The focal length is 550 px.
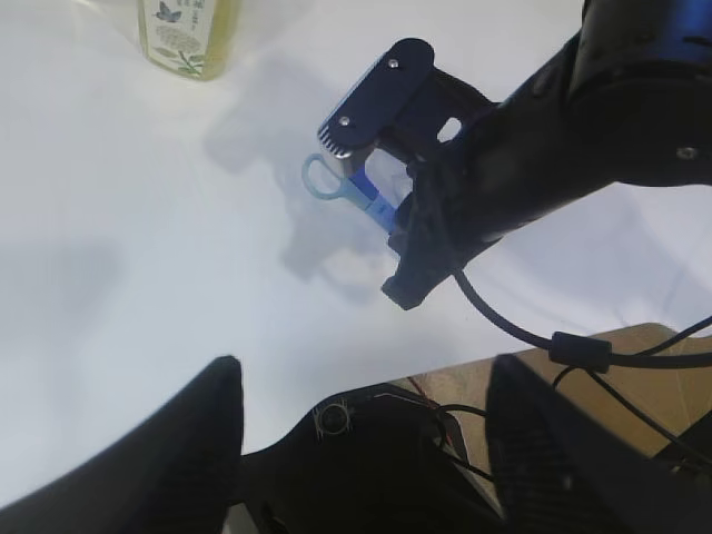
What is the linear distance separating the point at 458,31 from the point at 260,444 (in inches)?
15.10

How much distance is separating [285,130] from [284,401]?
202 mm

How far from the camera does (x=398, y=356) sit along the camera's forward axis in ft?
1.371

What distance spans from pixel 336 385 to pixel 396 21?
1.016 feet

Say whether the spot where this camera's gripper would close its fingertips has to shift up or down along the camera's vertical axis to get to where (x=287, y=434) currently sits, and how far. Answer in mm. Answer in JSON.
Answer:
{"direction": "down", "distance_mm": 98}

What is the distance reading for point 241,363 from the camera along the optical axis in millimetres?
381

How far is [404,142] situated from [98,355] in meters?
0.239

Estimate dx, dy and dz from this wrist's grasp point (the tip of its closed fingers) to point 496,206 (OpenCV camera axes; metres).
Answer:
(0.059, -0.050, 0.120)

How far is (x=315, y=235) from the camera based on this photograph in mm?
415

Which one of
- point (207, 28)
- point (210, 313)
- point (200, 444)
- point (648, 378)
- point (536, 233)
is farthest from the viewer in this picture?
point (648, 378)

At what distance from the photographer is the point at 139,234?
1.230 ft

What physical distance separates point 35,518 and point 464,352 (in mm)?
396

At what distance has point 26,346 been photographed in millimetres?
341

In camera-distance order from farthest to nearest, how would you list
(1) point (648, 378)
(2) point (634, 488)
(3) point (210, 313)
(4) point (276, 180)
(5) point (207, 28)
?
(1) point (648, 378), (4) point (276, 180), (3) point (210, 313), (5) point (207, 28), (2) point (634, 488)

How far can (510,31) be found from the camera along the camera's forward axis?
51.4 centimetres

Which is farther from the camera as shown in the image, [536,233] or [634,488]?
[536,233]

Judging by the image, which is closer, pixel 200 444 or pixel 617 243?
pixel 200 444

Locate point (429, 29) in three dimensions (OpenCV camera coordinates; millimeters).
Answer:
(64, -193, 486)

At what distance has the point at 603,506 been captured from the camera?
0.224 feet

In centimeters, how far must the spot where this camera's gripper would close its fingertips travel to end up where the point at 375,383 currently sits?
29.7

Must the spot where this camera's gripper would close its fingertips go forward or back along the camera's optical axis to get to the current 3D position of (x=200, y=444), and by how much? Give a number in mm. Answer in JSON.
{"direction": "back", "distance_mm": 29}

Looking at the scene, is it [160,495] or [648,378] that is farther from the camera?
[648,378]

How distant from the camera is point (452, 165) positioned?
25.7cm

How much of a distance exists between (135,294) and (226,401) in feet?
0.952

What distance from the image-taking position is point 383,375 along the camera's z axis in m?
0.411

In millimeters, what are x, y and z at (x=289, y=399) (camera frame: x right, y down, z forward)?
(-48, 107, 386)

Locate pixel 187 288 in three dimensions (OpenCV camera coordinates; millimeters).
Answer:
(-117, 28, 378)
